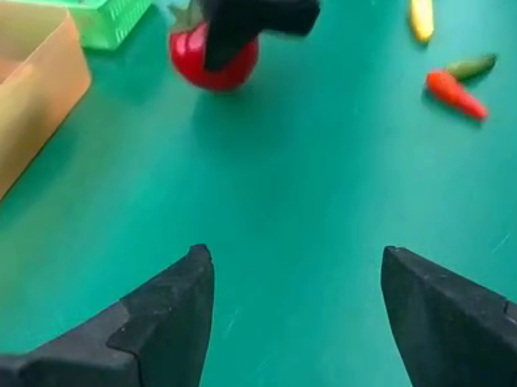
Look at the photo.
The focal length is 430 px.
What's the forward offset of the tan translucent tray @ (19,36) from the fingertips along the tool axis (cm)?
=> 32.1 centimetres
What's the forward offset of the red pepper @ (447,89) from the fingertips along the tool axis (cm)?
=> 23.6 centimetres
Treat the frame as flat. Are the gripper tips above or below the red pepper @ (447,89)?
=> below
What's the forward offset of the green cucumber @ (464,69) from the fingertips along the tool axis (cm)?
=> 25.2 centimetres
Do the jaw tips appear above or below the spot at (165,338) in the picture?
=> above
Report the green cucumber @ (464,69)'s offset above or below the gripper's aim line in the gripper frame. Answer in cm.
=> up 2.9 centimetres
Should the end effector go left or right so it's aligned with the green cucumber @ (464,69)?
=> right
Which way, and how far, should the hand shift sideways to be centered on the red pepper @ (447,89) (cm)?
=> right 13.1 centimetres
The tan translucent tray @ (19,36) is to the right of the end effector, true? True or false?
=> false
